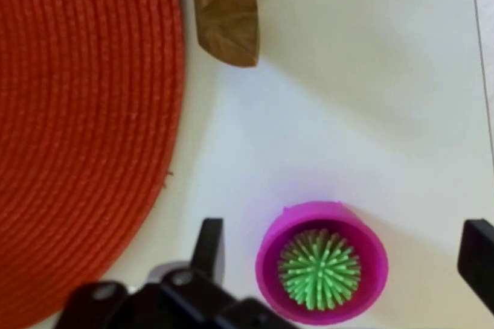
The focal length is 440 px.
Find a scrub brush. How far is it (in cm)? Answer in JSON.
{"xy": [320, 269], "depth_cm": 21.3}
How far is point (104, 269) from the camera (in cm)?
24.8
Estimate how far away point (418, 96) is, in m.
0.212
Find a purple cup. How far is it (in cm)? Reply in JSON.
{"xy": [317, 215], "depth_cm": 20.7}
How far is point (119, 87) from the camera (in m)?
0.211
